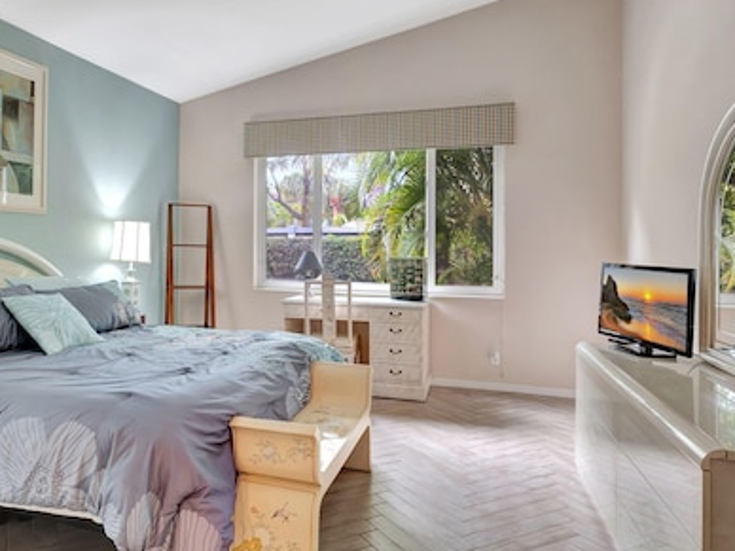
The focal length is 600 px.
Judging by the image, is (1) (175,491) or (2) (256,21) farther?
(2) (256,21)

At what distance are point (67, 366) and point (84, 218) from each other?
191 centimetres

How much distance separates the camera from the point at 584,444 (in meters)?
3.07

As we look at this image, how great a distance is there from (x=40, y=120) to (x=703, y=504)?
376 centimetres

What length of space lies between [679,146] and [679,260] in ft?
1.91

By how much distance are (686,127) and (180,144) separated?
12.7ft

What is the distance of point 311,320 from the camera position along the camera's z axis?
479cm

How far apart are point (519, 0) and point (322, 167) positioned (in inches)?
77.3

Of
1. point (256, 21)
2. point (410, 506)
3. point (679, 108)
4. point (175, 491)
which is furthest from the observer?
point (256, 21)

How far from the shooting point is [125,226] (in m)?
4.20

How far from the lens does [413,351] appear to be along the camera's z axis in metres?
4.44

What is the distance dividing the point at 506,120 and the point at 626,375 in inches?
104

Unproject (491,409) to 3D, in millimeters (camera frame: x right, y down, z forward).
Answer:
(806, 897, 4278)

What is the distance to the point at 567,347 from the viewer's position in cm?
468

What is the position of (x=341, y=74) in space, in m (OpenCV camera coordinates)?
(-0.23, -1.68, 4.90)

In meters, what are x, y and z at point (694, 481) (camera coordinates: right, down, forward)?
(0.79, 0.51, 1.65)

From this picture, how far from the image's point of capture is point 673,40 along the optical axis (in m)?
3.35

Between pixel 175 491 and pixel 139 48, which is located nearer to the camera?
pixel 175 491

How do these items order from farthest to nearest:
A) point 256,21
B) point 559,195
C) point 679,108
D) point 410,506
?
point 559,195
point 256,21
point 679,108
point 410,506

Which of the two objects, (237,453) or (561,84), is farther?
(561,84)

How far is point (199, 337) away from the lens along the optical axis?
3.20m

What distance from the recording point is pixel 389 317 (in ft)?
14.7

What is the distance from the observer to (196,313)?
525cm
